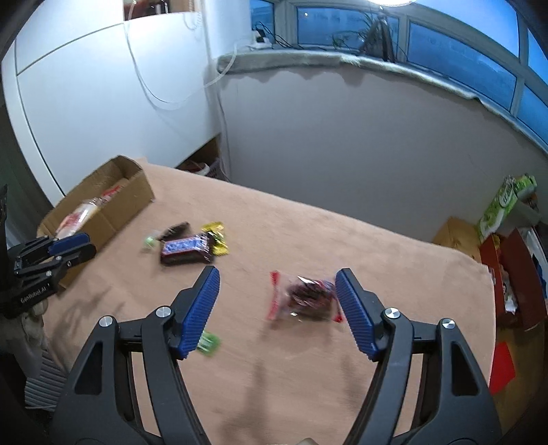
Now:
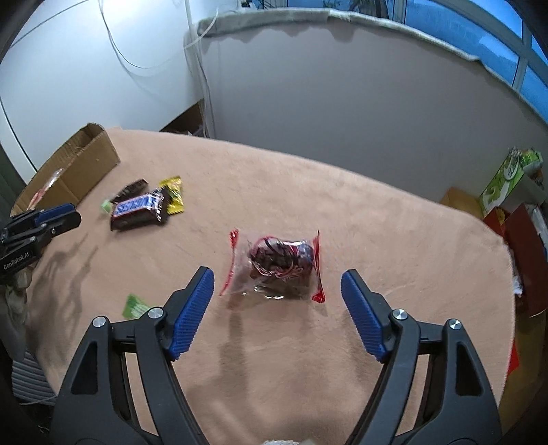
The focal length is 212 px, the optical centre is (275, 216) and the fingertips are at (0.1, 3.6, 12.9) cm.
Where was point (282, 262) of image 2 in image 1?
[314, 295]
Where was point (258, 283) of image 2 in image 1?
[293, 310]
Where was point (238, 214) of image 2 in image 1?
[275, 257]
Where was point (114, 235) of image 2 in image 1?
[162, 269]
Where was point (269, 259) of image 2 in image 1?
[304, 293]
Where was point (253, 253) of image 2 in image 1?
[293, 289]
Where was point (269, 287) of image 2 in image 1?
[301, 312]
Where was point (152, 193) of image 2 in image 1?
[199, 236]
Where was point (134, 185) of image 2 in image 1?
[179, 227]
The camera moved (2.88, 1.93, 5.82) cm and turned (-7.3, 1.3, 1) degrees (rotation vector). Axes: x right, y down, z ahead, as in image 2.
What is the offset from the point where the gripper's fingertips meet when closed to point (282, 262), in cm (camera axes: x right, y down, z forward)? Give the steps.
Same point in image 1: (314, 295)
Lens distortion: too large to triangulate
Depth ~ 13.6 cm
Right of the camera = (x - centre x) * depth / focal length = (282 - 275) * 13.6 / 212 = 0.4 cm
Down from the camera = (y - centre y) * depth / focal length = (262 - 216) * 13.6 / 212 = 3.0 cm
From the fingertips = (right, down, depth) - fingertips = (0.4, 3.0, 13.6) - (0.1, 3.6, 12.9) = (0.3, -0.6, 0.7) cm
Between the fingers? maybe
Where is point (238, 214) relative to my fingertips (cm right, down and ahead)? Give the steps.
Same point in image 1: (275, 257)
Lens distortion: small
With the camera's turn undone = (275, 257) rotated by (7.3, -1.3, -1) degrees = (271, 230)
Shift in x = 271 - 238 = 33 px
Pixels from centre = 271 - 275 = -4 px
Depth = (focal length * move right - pixels from centre * move ahead) / shift = (212 * 2.88 - (-4) * 5.82) / 33 = (610.56 - (-23.28)) / 33 = 633.84 / 33 = 19.2 cm
Right of the camera = (x - centre x) * depth / focal length = (238 - 275) * 19.2 / 212 = -3.4 cm
Down from the camera = (y - centre y) * depth / focal length = (214 - 216) * 19.2 / 212 = -0.2 cm
From the fingertips = (right, down, depth) - fingertips = (-3.4, -0.2, 19.2) - (0.1, 3.6, 12.9) = (-3.5, -3.8, 6.3) cm
Between the fingers? no
